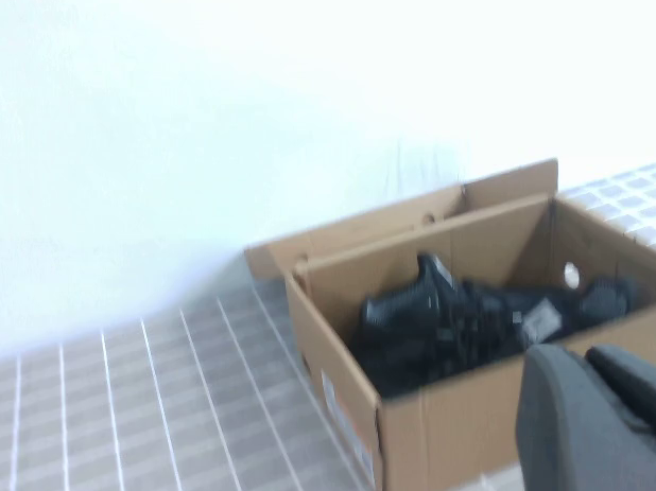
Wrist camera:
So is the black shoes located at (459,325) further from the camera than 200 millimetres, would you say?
Yep

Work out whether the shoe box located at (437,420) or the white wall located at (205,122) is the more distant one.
The white wall

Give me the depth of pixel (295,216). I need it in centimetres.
84.5 centimetres

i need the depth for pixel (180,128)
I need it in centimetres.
73.6 centimetres

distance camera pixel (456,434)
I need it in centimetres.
49.4 centimetres

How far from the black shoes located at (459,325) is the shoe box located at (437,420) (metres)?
0.142 metres

